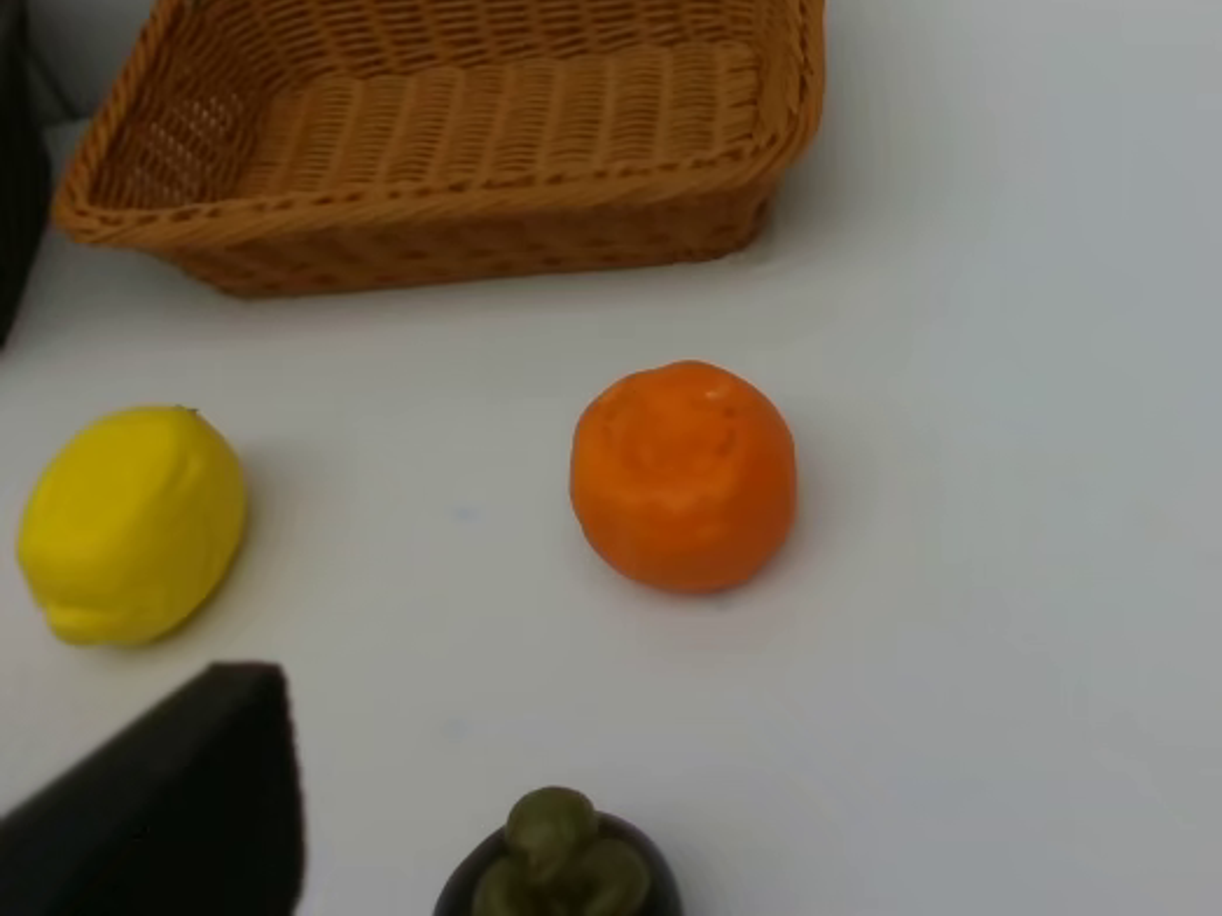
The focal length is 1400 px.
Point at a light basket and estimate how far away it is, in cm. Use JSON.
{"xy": [445, 227], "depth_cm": 51.2}
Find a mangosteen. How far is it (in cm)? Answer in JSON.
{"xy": [561, 865], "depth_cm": 33.5}
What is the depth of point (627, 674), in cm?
43.2
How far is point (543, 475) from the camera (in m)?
0.49
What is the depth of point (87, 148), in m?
0.55
